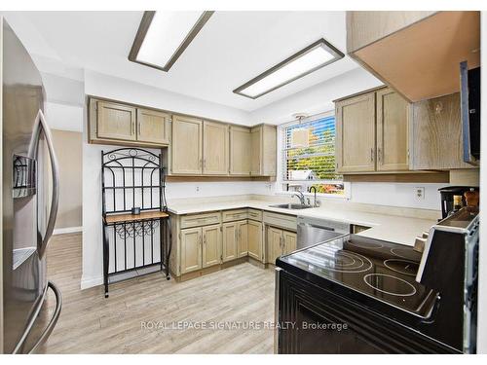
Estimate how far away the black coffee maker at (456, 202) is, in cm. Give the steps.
Opposite edges: (440, 202), (479, 202)
Physical size: about 26.7 cm
Apparent size = 479 - 440 = 39 px
Focal length: about 210 px
Distance from the camera = focal length * physical size / apparent size = 210 * 26.7 / 39 = 143.8 cm
